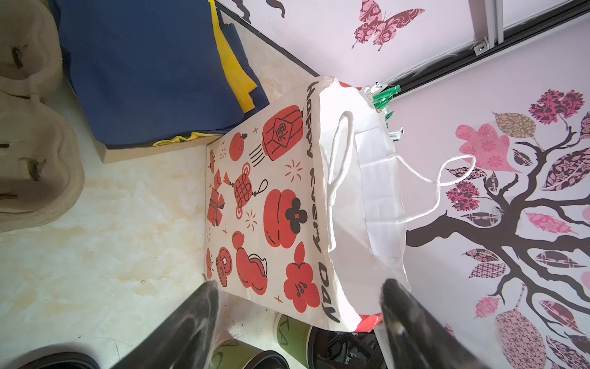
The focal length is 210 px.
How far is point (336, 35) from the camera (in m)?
0.581
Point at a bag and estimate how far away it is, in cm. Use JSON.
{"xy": [306, 249], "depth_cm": 17.4}
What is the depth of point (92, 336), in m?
0.228
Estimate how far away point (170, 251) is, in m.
0.293
